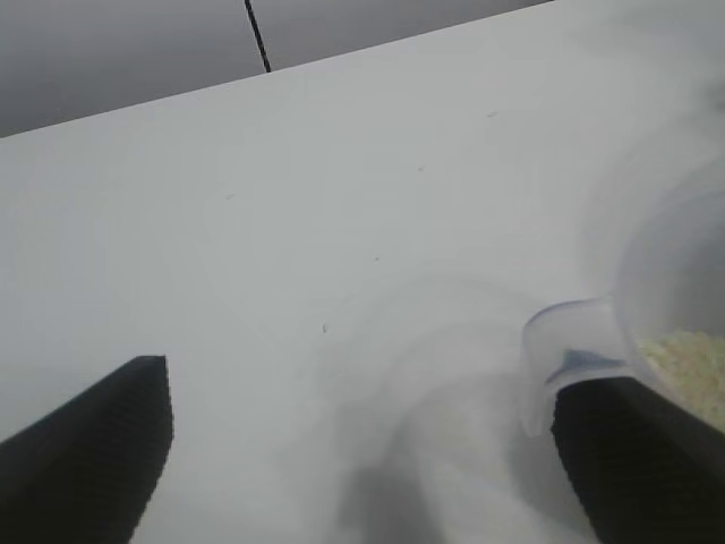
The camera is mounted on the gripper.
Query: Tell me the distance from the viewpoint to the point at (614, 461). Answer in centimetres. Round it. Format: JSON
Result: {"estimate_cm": 10}
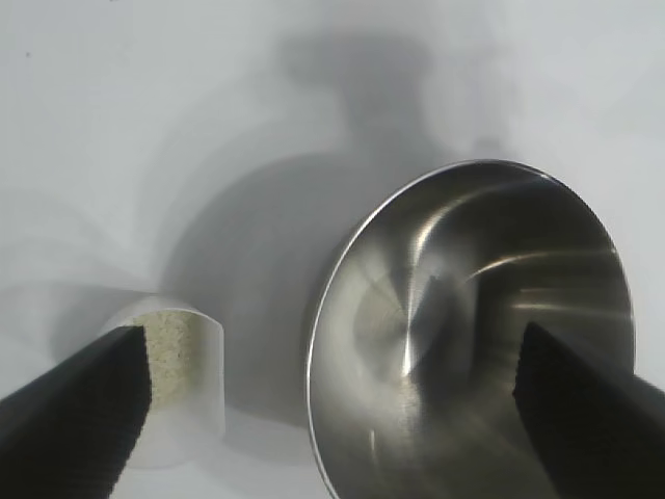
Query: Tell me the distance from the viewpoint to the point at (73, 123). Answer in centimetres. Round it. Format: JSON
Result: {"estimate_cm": 29}
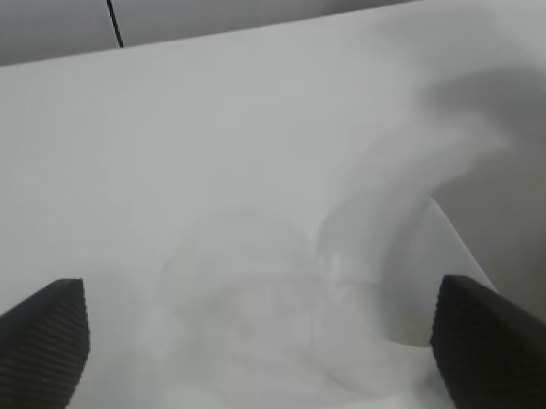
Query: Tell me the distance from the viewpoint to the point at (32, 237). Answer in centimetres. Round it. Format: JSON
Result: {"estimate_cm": 30}
